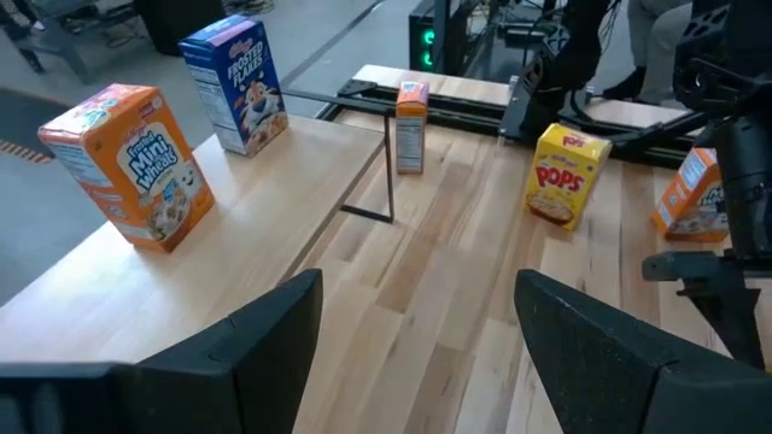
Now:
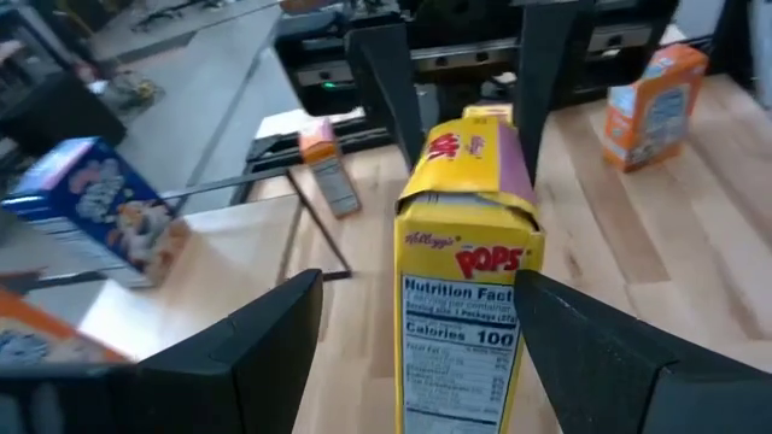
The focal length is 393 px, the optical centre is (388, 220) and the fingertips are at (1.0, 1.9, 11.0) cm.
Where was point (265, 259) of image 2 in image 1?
[337, 177]
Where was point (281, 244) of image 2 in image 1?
[356, 169]
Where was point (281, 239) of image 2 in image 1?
[357, 165]
